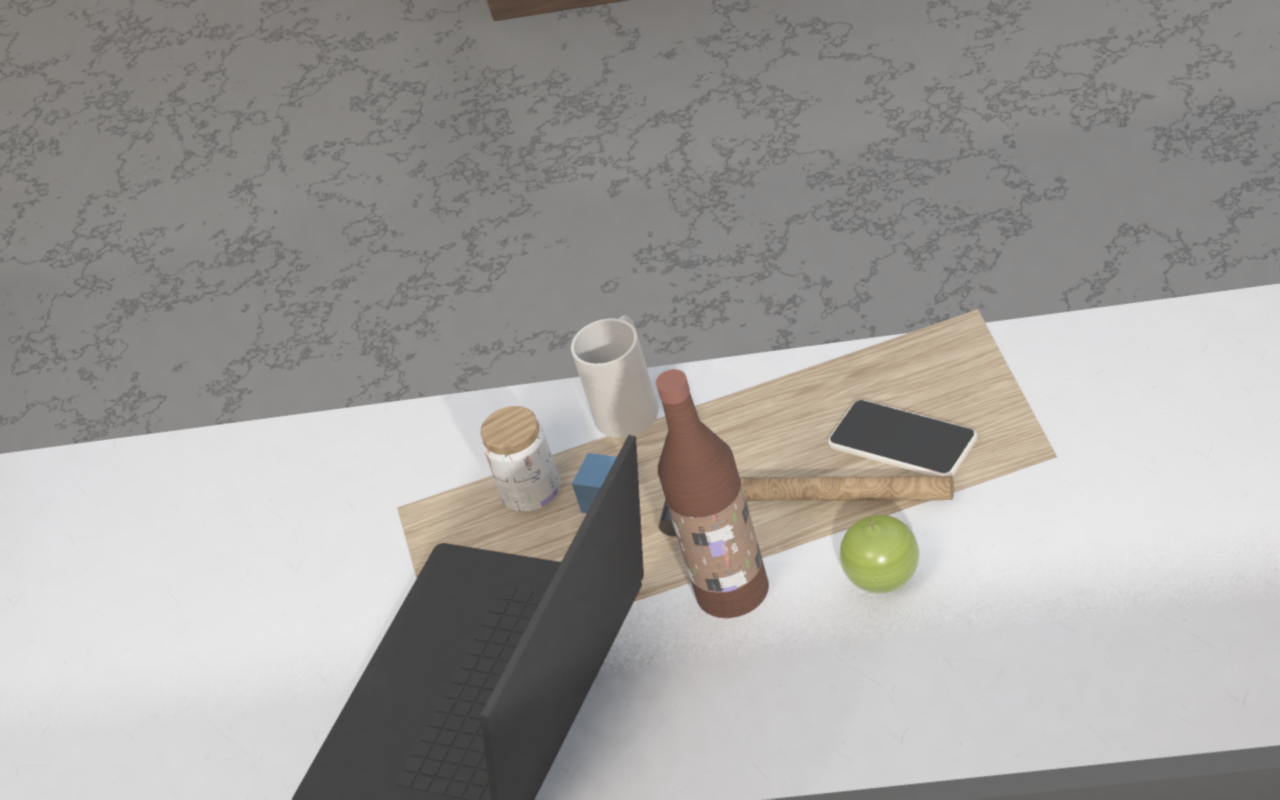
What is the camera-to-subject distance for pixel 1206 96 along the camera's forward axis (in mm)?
4290

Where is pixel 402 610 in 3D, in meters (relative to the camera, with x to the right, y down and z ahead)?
(-0.246, 0.218, 3.001)

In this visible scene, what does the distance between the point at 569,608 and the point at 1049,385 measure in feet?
2.045

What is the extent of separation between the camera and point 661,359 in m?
4.139

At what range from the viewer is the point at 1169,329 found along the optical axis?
3.069 meters

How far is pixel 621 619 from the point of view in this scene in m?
2.926

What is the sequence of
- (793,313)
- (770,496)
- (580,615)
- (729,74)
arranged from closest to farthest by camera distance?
(580,615)
(770,496)
(793,313)
(729,74)

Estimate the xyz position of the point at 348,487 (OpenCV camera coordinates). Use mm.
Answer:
(-320, 96, 3170)

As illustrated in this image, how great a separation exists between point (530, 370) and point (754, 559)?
1346 millimetres

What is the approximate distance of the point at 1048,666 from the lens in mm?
2779

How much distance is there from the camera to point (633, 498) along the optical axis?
2.852 m

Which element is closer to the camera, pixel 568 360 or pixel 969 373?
pixel 969 373

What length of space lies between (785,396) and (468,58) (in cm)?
178.6

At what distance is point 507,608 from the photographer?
2970 mm

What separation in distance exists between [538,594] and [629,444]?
255mm

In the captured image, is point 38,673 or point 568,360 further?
point 568,360

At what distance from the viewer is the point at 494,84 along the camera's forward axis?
4.694 metres

